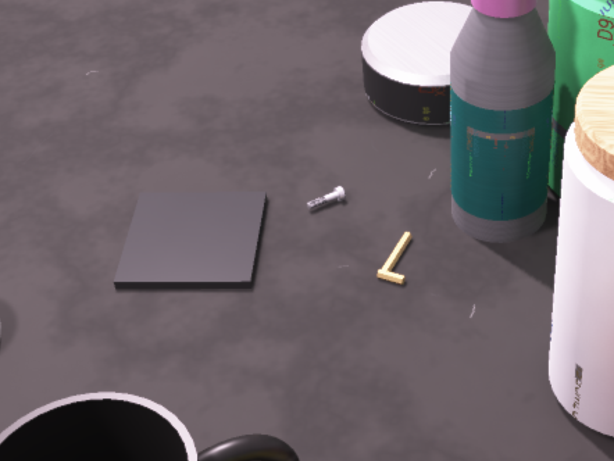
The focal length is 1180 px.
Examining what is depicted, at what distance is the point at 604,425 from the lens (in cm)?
48.9

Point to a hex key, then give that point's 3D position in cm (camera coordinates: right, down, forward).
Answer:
(392, 260), at (4.3, 1.5, 58.6)

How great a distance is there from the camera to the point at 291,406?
0.529 metres

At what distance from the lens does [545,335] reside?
0.545m

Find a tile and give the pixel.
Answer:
(192, 240)

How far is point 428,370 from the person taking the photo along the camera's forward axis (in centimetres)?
53.7

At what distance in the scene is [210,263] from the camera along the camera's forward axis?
595 mm

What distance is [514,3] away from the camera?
1.681ft

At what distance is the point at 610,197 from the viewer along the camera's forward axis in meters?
0.413

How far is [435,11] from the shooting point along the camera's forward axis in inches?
27.38
